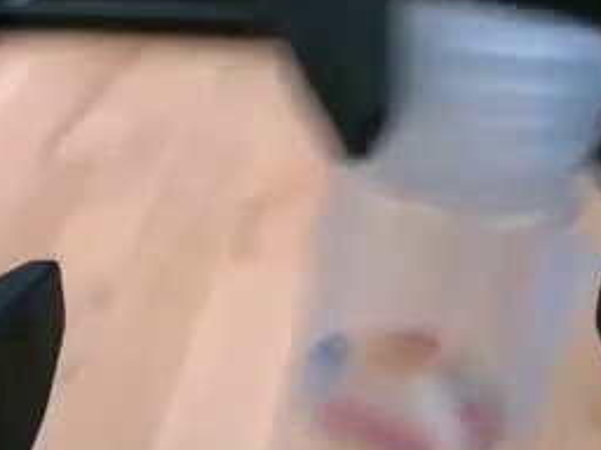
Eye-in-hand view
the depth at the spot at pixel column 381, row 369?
approx. 10.7 centimeters
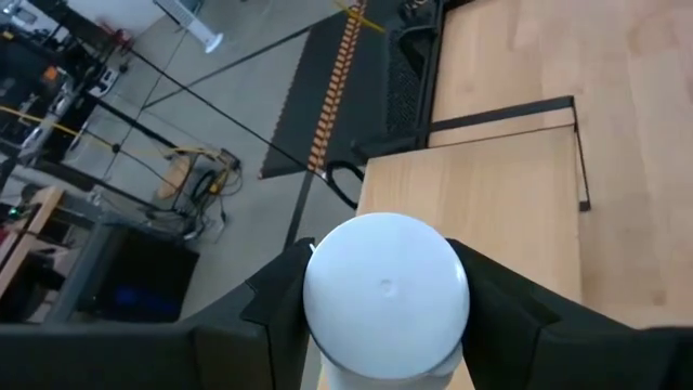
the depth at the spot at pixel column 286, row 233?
approx. 194.2 centimeters
